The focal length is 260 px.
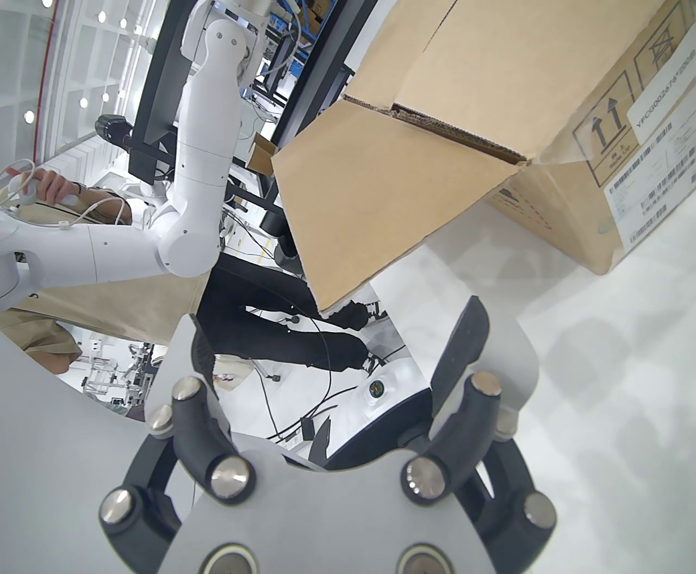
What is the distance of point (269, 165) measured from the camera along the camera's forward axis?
29.49 inches

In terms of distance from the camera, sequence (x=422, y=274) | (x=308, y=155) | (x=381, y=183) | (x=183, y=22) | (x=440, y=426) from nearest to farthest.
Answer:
(x=440, y=426), (x=381, y=183), (x=308, y=155), (x=422, y=274), (x=183, y=22)

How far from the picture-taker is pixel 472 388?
70 millimetres

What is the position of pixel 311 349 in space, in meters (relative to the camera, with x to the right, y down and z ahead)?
(-0.123, 0.249, 1.003)

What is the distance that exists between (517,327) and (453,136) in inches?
4.69

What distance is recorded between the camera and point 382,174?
0.170 m

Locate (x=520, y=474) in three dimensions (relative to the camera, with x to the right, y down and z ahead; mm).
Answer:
(47, 51, 68)

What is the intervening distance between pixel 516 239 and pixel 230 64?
1.418 ft

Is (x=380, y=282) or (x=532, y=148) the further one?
(x=380, y=282)

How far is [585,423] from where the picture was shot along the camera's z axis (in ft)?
0.621

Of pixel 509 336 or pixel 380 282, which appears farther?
pixel 380 282

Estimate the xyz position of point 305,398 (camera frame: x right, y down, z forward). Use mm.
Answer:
(-215, 641, 1480)

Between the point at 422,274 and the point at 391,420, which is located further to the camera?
the point at 391,420

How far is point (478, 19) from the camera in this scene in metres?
0.147

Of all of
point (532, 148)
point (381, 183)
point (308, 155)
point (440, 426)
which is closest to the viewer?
point (440, 426)

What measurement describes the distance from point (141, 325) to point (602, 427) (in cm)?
94.2

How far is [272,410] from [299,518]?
1883 millimetres

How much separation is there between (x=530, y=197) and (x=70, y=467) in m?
0.401

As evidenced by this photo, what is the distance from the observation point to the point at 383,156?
181 mm

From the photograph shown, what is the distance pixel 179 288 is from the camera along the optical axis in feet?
2.469

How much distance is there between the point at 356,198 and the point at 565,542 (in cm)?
29.2

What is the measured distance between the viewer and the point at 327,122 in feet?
0.946

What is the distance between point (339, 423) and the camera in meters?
0.774
